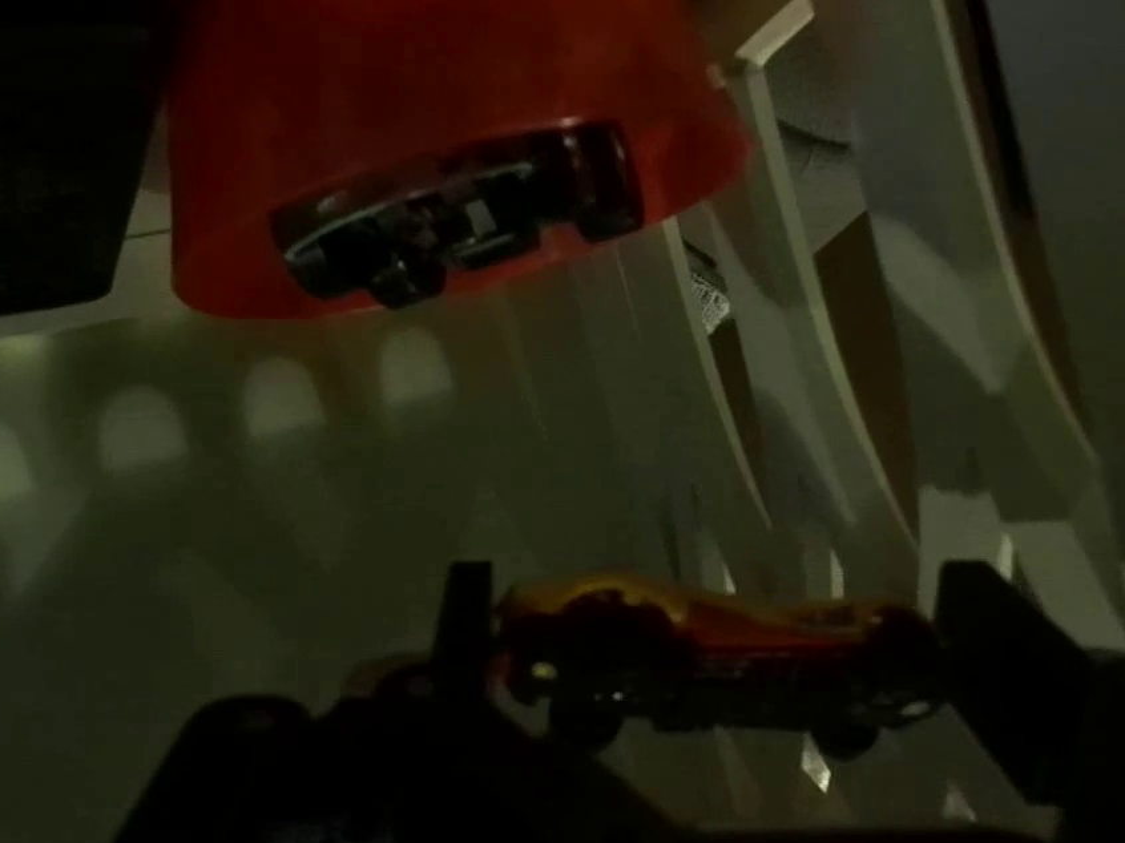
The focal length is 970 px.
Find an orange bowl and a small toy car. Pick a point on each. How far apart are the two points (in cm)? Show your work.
Orange bowl: at (427, 67), depth ≈ 14.9 cm
Small toy car: at (717, 665), depth ≈ 14.4 cm
Difference across the image ≈ 10.1 cm
Depth difference = 14.9 - 14.4 = 0.5 cm
Total distance = √(difference across the image² + depth difference²) = √(10.1² + 0.5²) = 10.1 cm
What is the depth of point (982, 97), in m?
0.174
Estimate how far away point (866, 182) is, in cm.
19.8
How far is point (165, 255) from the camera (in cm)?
26.9
